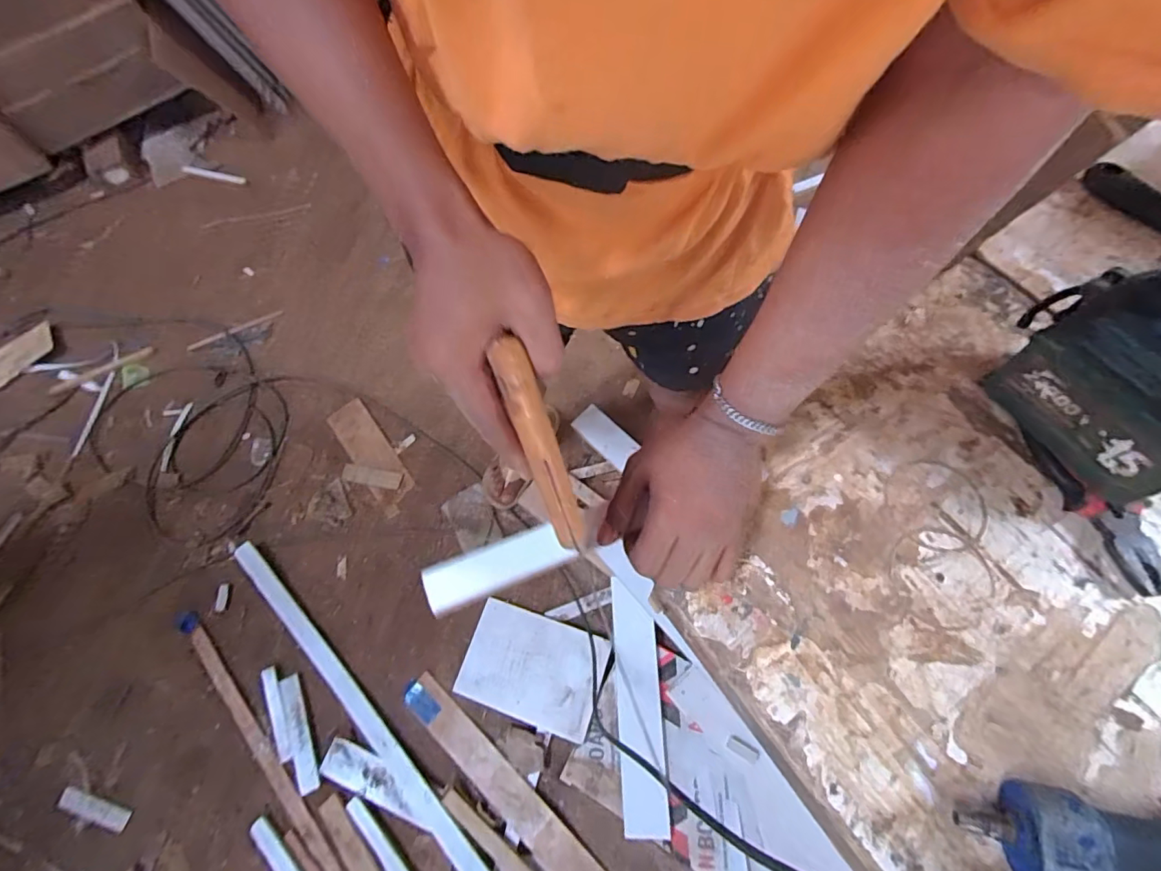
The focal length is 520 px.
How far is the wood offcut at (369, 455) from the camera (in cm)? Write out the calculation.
Opposite edges: (330, 415), (395, 506)
Real span ≈ 29.5 cm
Span in the image = sqrt((395 - 330)^2 + (506 - 415)^2) = 112 px
Depth = focal length * real span / span in the image = 520 * 29.5 / 112 = 137.0 cm
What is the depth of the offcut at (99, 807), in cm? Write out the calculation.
Opposite edges: (60, 795), (127, 824)
Real span ≈ 15.0 cm
Span in the image = sqrt((127 - 60)^2 + (824 - 795)^2) = 73 px
Depth = focal length * real span / span in the image = 520 * 15.0 / 73 = 106.8 cm
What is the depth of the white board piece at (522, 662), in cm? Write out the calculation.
Opposite edges: (460, 666), (591, 713)
Real span ≈ 29.4 cm
Span in the image = sqrt((591 - 460)^2 + (713 - 666)^2) = 139 px
Depth = focal length * real span / span in the image = 520 * 29.4 / 139 = 110.0 cm
